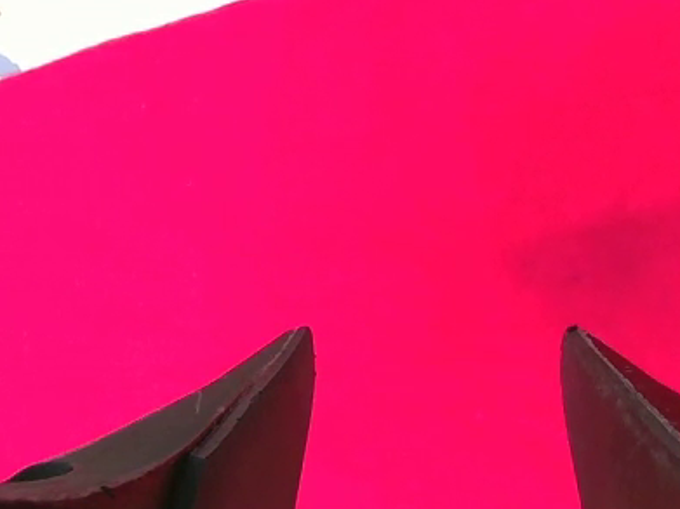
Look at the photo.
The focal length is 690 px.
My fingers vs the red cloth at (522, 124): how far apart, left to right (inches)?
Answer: right: 0.9 in
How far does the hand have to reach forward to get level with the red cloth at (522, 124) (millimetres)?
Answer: 73 mm
